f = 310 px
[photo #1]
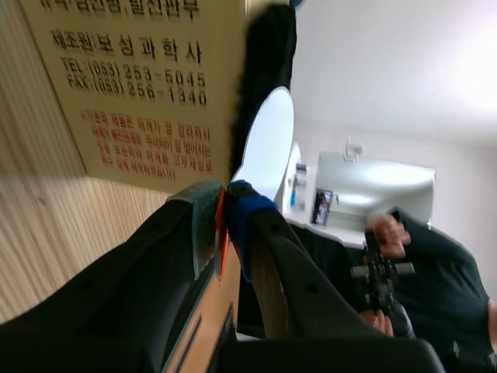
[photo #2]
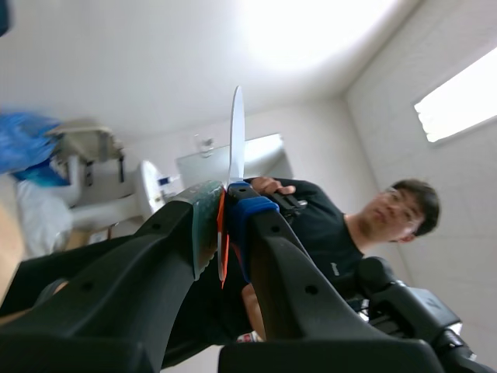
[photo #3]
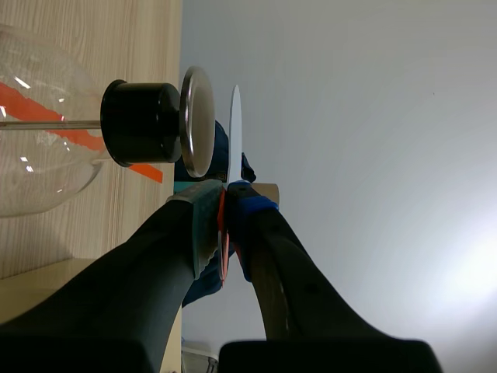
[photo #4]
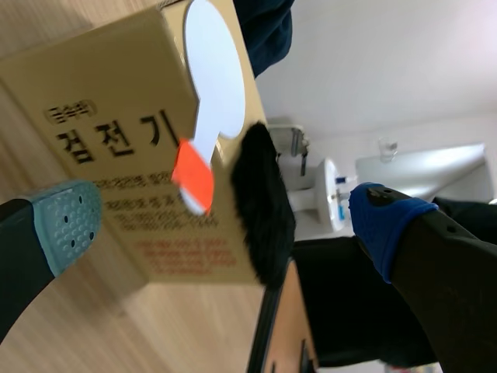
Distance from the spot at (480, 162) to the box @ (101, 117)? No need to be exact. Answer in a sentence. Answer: The actual distance between the box @ (101, 117) and the spot at (480, 162) is close to 10 ft.
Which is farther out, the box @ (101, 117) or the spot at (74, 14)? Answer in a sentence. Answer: Measured from the camera, the farther of the box @ (101, 117) and the spot at (74, 14) is the spot at (74, 14).
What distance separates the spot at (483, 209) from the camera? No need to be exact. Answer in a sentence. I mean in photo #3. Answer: The spot at (483, 209) appears at a camera distance of 4 ft.
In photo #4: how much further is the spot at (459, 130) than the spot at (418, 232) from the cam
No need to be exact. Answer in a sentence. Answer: Subtracting the depth of the spot at (418, 232) from that of the spot at (459, 130) gives 7 ft.
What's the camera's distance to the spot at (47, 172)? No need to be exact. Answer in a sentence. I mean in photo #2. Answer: The spot at (47, 172) is at a depth of 6 ft.
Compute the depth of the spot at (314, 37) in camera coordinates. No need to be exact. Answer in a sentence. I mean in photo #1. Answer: The camera sees the spot at (314, 37) at a depth of 5 ft.
